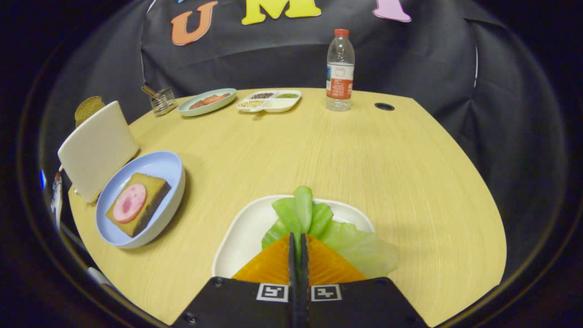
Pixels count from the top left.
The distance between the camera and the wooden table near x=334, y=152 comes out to 11 in.
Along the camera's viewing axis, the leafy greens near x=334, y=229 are 6 in out.
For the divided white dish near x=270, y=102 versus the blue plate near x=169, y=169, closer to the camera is the blue plate.
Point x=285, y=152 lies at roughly 11 in from the camera.
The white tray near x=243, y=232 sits 6 in from the camera.
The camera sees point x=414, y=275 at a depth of 4 in.
